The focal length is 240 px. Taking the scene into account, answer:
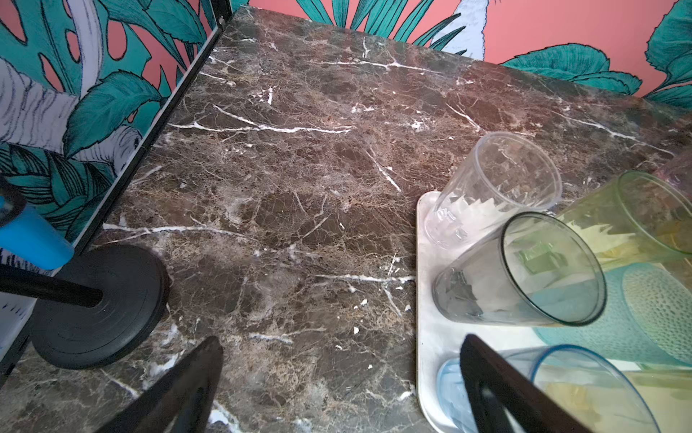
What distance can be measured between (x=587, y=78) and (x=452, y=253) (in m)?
0.611

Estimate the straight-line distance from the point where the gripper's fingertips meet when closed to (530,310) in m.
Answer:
0.158

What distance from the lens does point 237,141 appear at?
0.374 m

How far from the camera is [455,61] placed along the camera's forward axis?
1.791ft

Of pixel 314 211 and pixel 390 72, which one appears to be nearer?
pixel 314 211

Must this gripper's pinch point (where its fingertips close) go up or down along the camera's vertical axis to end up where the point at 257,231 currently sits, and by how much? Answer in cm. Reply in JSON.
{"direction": "up", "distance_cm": 2.4}

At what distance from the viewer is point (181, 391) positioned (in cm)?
7.3

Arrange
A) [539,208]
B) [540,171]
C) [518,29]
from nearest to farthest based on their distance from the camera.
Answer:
1. [539,208]
2. [540,171]
3. [518,29]

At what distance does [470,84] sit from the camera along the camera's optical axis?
20.36 inches

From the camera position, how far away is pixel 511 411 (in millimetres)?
69

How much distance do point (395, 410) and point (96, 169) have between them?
47.4cm

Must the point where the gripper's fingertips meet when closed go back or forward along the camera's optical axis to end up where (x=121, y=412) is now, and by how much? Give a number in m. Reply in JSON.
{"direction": "back", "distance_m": 0.034}

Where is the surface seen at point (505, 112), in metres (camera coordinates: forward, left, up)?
(0.492, -0.336, 0.187)

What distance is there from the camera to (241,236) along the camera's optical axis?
0.311m

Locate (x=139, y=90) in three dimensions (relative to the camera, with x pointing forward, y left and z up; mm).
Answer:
(383, 316, 176)

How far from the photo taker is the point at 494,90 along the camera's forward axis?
1.701ft

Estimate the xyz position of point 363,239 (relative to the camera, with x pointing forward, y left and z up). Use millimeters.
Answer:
(332, -33, -37)

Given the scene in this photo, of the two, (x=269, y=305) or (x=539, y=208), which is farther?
(x=269, y=305)

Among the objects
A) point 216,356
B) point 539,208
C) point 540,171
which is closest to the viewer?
point 216,356

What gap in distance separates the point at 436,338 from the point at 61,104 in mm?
505

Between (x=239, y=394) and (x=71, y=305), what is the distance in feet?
0.601

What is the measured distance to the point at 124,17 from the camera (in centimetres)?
33.4

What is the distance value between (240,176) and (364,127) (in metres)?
0.220

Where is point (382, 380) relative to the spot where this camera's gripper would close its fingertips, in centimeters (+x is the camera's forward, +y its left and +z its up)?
(16.9, -4.7, -12.2)

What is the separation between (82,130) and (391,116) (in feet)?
1.468

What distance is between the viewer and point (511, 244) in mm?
234
